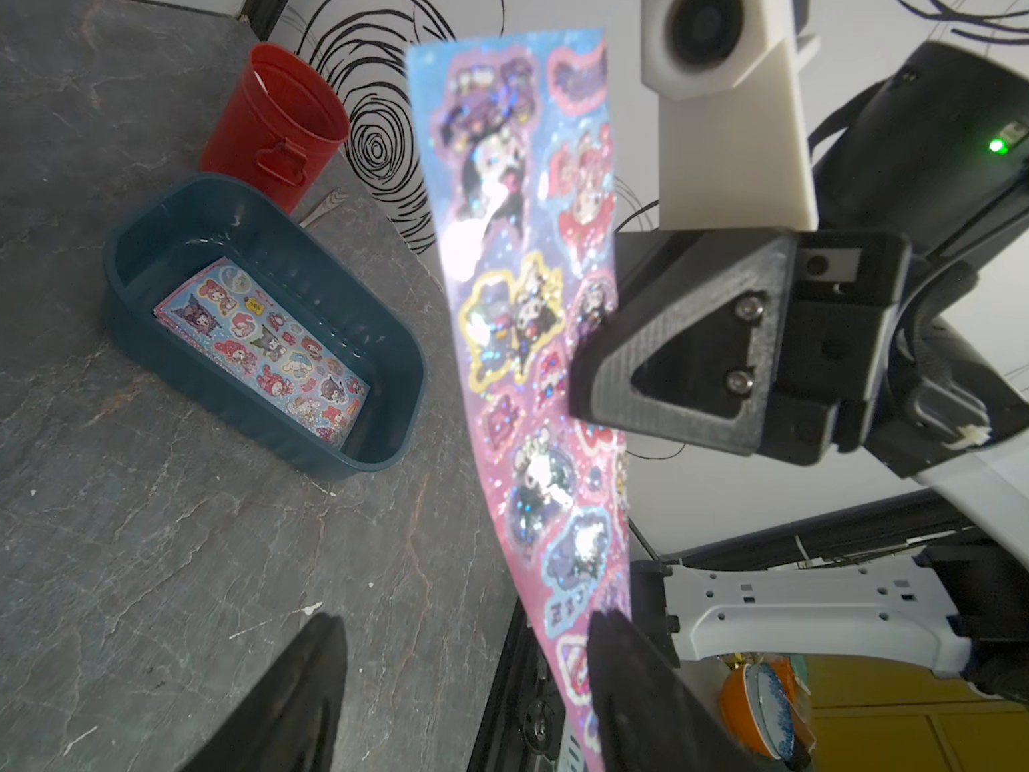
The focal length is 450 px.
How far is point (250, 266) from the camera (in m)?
0.414
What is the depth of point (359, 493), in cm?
40.8
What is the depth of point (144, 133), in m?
0.399
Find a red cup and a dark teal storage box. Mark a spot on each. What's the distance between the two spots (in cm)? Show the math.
Red cup: pixel (280, 132), depth ~ 37.8 cm
Dark teal storage box: pixel (214, 218), depth ~ 37.9 cm
Offset across the image ~ 8.8 cm
Depth offset = 37.9 - 37.8 = 0.1 cm
Straight-line distance = sqrt(offset across the image**2 + depth offset**2) = sqrt(8.8**2 + 0.1**2) = 8.8 cm
